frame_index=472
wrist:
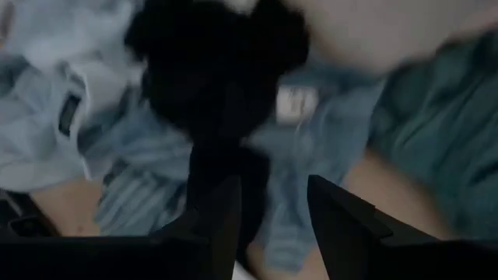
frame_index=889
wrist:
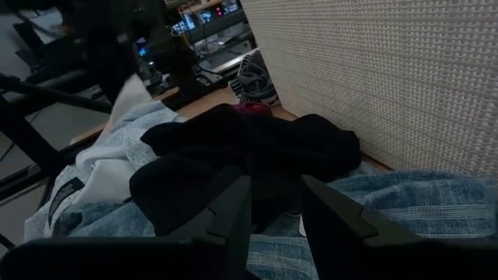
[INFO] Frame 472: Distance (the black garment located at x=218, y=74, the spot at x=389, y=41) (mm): 244
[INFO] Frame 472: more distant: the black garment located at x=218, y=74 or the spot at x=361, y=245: black garment located at x=218, y=74
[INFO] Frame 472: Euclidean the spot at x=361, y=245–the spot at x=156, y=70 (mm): 237
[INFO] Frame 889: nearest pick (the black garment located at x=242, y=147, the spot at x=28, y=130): black garment located at x=242, y=147
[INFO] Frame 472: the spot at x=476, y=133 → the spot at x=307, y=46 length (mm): 223
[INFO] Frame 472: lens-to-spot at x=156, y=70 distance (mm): 244
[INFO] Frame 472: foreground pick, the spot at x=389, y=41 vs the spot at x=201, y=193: spot at x=201, y=193
